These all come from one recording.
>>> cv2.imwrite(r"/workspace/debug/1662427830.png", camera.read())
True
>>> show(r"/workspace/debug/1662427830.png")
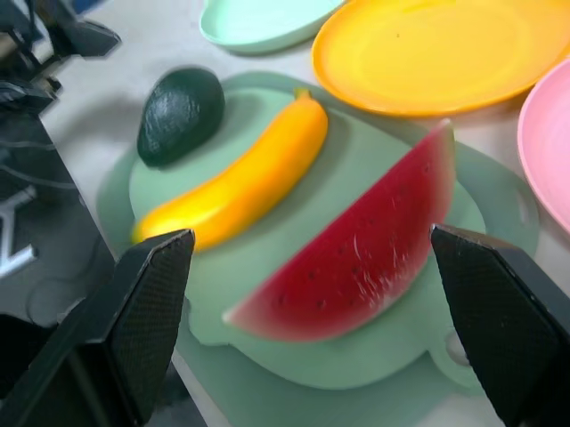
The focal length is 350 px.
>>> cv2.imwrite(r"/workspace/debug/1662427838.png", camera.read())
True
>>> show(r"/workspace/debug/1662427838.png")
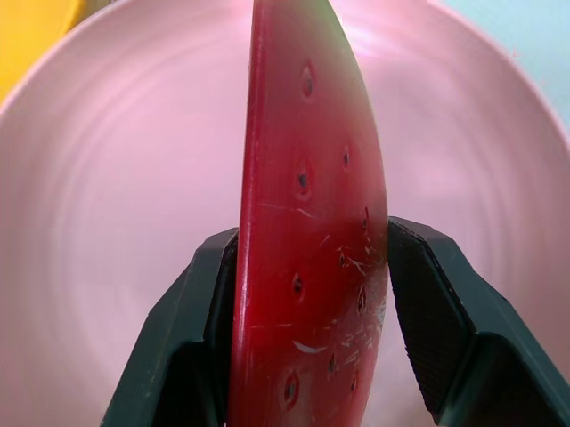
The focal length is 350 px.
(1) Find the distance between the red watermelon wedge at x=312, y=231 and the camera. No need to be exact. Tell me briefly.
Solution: It's 7 centimeters away.
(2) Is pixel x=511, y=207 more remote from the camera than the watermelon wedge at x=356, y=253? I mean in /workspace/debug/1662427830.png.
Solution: yep
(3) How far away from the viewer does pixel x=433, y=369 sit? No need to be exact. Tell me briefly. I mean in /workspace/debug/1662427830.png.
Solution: 16 centimeters.
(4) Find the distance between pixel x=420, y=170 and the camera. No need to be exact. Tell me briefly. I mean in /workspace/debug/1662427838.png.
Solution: It's about 14 centimeters away.
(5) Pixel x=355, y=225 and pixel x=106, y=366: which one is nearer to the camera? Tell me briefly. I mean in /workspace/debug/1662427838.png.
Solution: Pixel x=355, y=225, it seems.
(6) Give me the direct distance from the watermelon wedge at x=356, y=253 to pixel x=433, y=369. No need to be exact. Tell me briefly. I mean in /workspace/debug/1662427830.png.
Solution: Straight line: 7 centimeters.
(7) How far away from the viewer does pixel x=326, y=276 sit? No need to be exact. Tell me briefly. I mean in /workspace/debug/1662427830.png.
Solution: 15 centimeters or so.
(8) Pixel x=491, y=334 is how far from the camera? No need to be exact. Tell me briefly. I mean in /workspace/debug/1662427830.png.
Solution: Depth: 7 centimeters.
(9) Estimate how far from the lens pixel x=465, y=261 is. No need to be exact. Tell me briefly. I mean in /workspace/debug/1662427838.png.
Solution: Its depth is about 7 centimeters.
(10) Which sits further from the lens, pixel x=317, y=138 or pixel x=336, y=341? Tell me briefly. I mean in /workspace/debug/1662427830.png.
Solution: Pixel x=317, y=138 is further away.
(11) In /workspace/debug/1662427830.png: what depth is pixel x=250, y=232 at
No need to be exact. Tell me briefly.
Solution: About 24 centimeters from the camera.
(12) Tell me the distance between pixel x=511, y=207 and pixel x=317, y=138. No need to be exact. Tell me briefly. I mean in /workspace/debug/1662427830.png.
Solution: The distance is about 12 centimeters.
